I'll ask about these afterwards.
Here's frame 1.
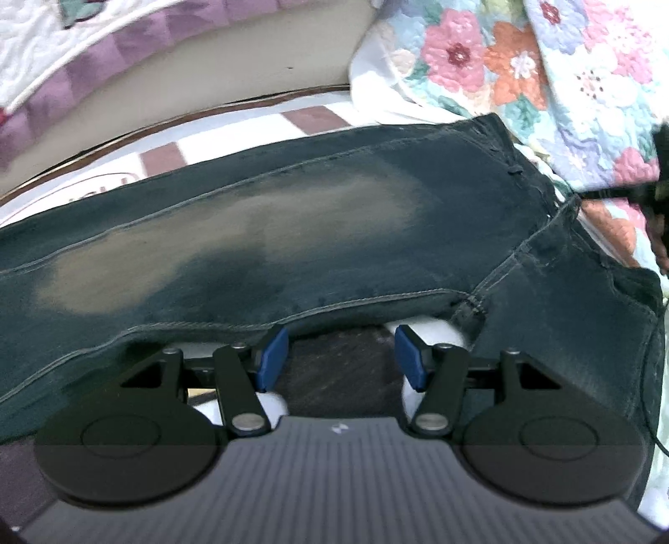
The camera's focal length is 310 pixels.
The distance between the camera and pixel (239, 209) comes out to 212 mm.
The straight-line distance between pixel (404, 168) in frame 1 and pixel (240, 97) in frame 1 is 225 mm.
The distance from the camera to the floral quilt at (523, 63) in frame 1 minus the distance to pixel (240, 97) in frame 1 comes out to 52 mm.
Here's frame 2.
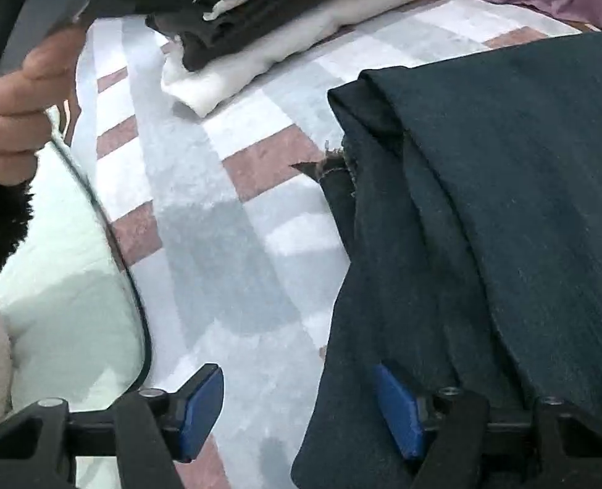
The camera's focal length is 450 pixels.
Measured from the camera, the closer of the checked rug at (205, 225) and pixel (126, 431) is pixel (126, 431).
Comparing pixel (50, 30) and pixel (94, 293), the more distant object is pixel (94, 293).
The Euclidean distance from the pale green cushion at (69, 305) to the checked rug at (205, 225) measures 116 mm.
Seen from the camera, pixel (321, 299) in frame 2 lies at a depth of 242 mm.
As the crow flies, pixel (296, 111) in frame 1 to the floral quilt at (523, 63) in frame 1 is 409 mm.
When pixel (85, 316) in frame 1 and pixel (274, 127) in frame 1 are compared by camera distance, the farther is pixel (274, 127) in frame 1.
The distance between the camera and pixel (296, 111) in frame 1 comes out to 329 mm.
